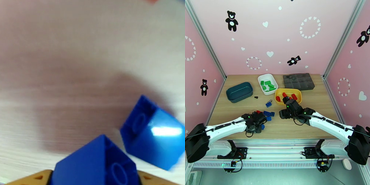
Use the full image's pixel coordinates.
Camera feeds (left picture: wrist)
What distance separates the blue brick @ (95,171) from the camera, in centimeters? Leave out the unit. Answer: 5.5
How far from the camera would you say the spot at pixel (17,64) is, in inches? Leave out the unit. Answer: 4.0
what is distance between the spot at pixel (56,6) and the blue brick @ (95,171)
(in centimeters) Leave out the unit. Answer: 10.2
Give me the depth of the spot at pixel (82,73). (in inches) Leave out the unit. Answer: 4.0
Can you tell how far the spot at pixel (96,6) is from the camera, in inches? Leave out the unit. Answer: 3.6
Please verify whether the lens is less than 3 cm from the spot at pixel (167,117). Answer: no
